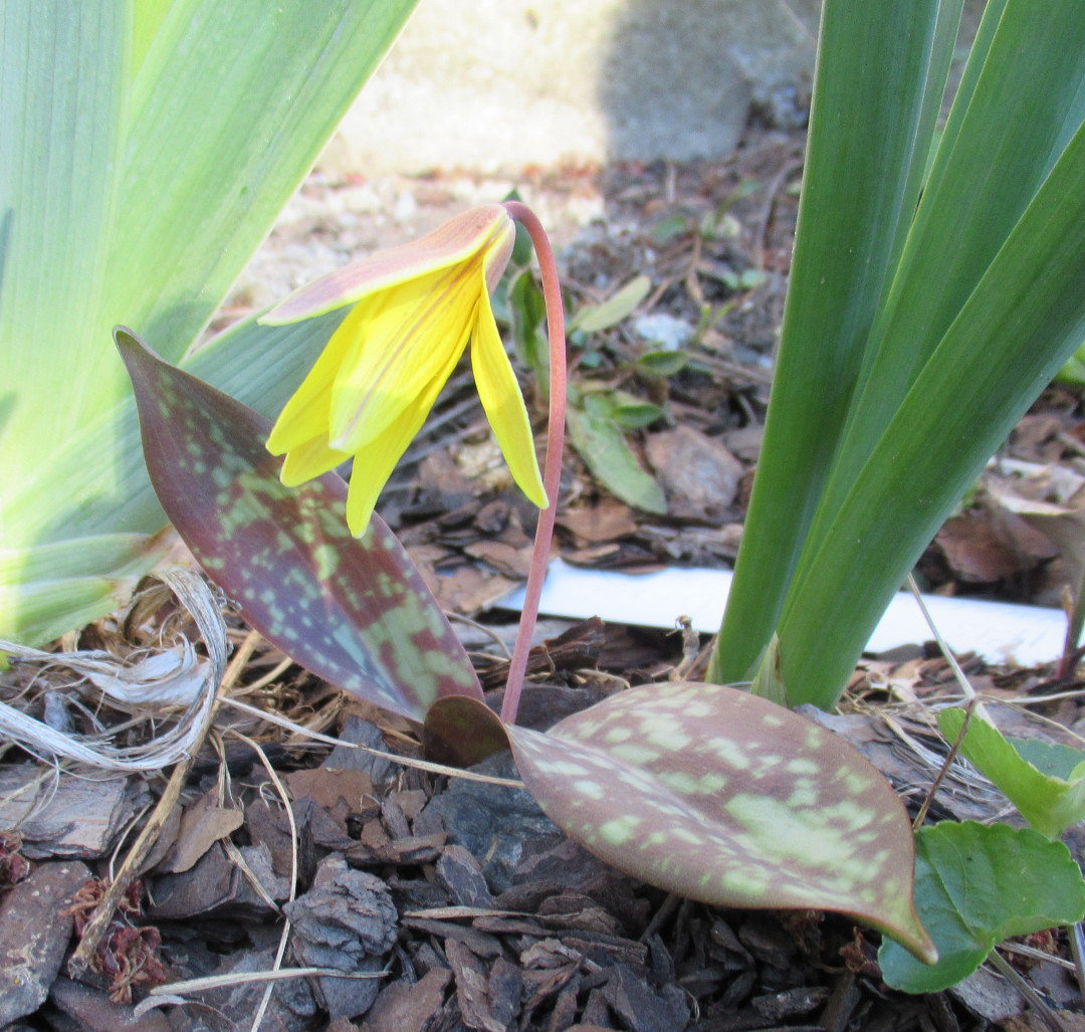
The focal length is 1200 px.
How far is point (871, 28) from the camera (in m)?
0.232
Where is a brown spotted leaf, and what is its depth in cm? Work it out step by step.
Pixel: (727, 805)
Opposite edges: (509, 728), (912, 867)
Size in pixels = sqrt((912 - 509)**2 + (867 - 728)**2) = 426 px
Actual size ~ 7.6 cm
Depth = focal length * actual size / size in pixels = 1200 * 7.6 / 426 = 21.4 cm
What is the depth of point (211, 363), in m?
0.290
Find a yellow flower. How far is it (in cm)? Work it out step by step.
Pixel: (404, 357)
Opposite edges: (296, 484), (504, 211)
Size in pixels = sqrt((504 - 296)**2 + (484 - 211)**2) = 343 px
Actual size ~ 6.4 cm
Depth = focal length * actual size / size in pixels = 1200 * 6.4 / 343 = 22.4 cm
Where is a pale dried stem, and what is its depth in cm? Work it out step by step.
Pixel: (152, 829)
Opposite edges: (73, 976), (256, 634)
Size in pixels = sqrt((256 - 73)**2 + (976 - 634)**2) = 388 px
Actual size ~ 8.3 cm
Depth = focal length * actual size / size in pixels = 1200 * 8.3 / 388 = 25.7 cm
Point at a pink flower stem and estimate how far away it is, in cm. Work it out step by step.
Pixel: (554, 461)
Opposite edges: (514, 721), (540, 222)
Size in pixels = sqrt((540 - 514)**2 + (721 - 222)**2) = 500 px
Actual size ~ 10.4 cm
Depth = focal length * actual size / size in pixels = 1200 * 10.4 / 500 = 25.0 cm
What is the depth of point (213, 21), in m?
0.274
